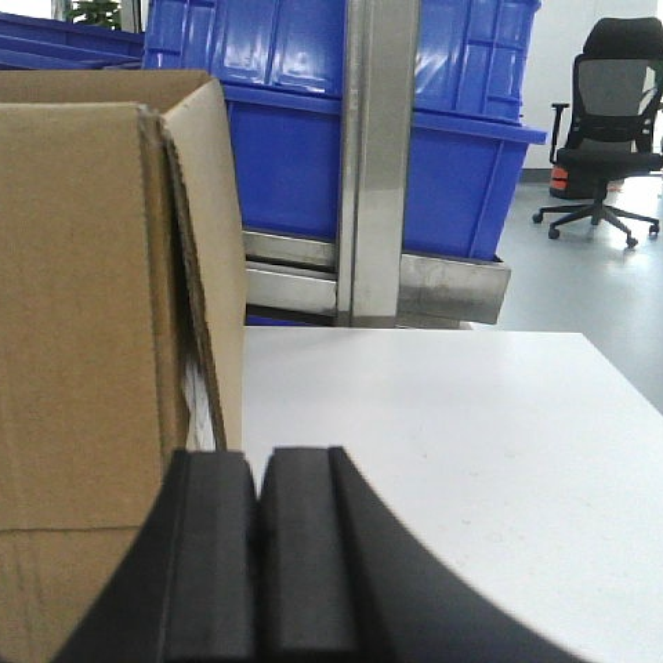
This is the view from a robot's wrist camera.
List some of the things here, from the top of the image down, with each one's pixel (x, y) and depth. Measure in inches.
blue plastic bin: [279, 44]; 28.5 in
blue plastic bin: [471, 54]; 28.4 in
blue plastic bin: [286, 145]; 29.4 in
blue plastic bin: [464, 174]; 29.6 in

